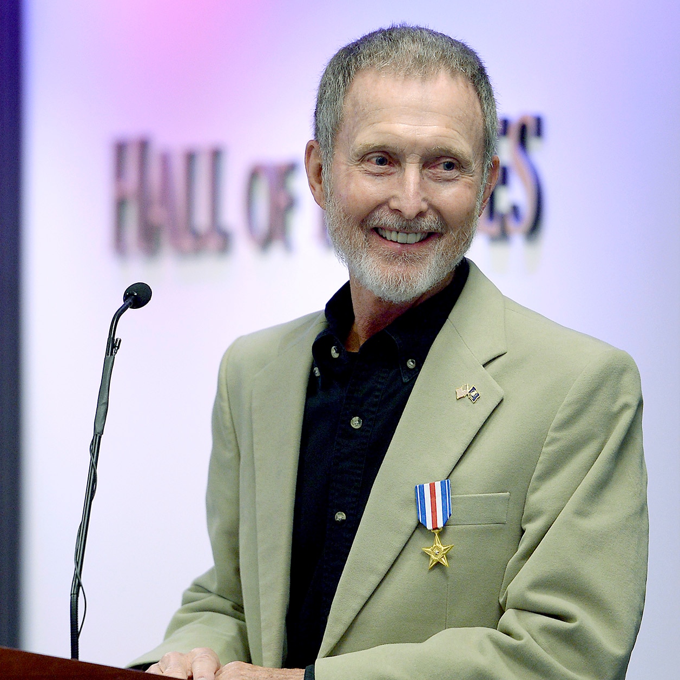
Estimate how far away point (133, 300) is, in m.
5.332
